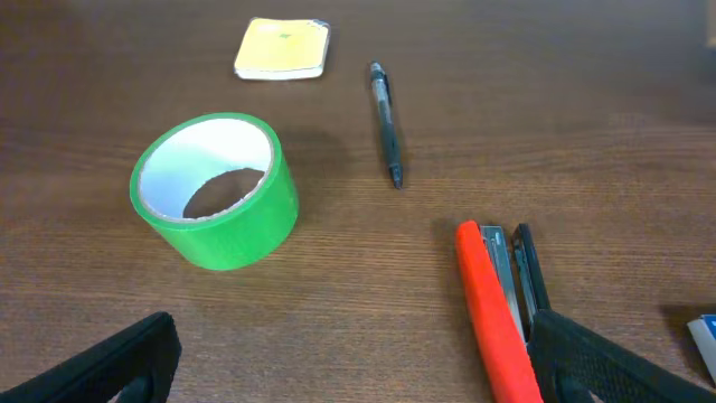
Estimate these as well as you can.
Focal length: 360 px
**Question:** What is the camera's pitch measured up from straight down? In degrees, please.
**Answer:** 35°.

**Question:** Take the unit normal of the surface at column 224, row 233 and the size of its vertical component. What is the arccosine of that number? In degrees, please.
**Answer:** 89°.

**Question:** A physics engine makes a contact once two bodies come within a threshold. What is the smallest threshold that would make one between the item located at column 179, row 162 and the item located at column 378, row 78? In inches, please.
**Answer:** 2.6 inches.

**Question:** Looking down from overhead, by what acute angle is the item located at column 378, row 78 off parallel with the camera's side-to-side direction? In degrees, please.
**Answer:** 85°.

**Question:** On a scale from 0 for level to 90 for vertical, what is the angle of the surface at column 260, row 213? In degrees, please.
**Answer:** 88°.

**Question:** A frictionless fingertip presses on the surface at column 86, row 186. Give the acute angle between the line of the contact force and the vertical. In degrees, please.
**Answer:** 0°.

